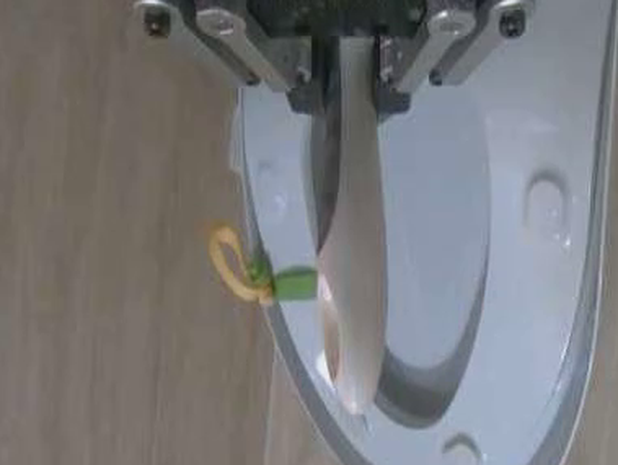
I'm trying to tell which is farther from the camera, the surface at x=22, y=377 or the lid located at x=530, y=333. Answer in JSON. {"value": "surface at x=22, y=377"}
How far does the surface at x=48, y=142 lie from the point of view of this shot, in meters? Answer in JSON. {"value_m": 0.716}
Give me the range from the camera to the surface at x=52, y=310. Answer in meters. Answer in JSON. {"value_m": 0.727}
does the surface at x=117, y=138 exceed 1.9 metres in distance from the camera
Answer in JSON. {"value": false}
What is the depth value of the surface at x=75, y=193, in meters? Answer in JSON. {"value_m": 0.743}
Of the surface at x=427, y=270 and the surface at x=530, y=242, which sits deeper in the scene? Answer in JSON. {"value": "surface at x=427, y=270"}
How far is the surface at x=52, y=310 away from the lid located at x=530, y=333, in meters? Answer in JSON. {"value_m": 0.602}
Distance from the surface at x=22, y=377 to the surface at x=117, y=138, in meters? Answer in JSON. {"value_m": 0.267}
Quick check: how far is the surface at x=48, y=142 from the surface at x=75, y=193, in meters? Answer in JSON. {"value_m": 0.058}
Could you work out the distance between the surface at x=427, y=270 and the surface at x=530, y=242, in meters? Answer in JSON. {"value_m": 0.126}
